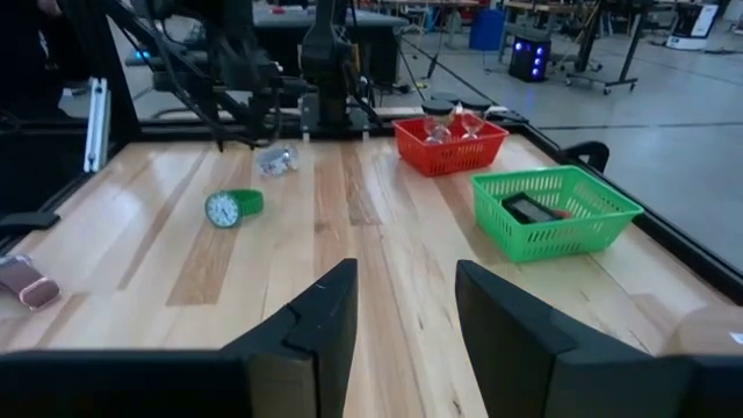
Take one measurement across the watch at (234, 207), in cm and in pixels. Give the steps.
Actual span ≈ 6.6 cm
Edges: (205, 211), (263, 204)
Span in pixels = √((263 − 205)² + (211 − 204)²) = 58 px
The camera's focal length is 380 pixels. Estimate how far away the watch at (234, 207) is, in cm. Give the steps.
Depth = focal length × actual span ÷ span in pixels = 380 × 6.6 ÷ 58 = 43.2 cm
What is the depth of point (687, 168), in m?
2.699
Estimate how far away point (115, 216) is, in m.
0.460
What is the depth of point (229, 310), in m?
0.339
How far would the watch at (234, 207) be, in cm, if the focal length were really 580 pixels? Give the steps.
Depth = focal length × actual span ÷ span in pixels = 580 × 6.6 ÷ 58 = 66.0 cm
